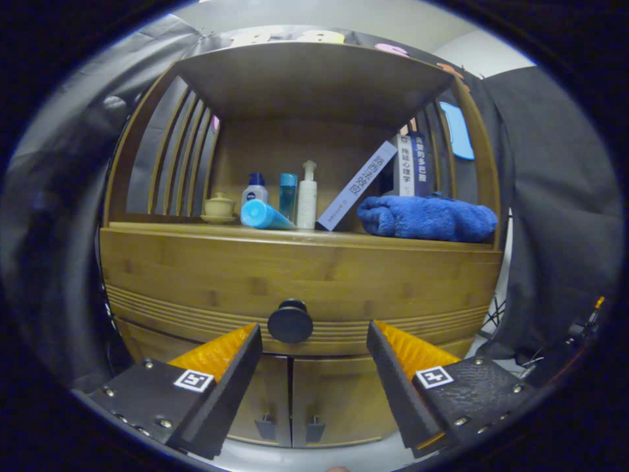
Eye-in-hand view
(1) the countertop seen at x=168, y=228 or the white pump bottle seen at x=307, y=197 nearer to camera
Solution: the countertop
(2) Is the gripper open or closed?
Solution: Open
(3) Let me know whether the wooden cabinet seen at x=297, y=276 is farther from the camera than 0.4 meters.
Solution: no
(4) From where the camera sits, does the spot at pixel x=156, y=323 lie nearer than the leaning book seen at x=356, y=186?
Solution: yes
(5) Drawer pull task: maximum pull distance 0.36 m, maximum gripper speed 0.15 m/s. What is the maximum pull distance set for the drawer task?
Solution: The maximum pull distance is 0.36 m.
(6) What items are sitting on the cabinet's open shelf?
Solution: Lidded cup, bottles, a tube, books, blue towel
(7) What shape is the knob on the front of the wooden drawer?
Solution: Round
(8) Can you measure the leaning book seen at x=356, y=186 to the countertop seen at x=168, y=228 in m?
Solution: around 0.33 meters
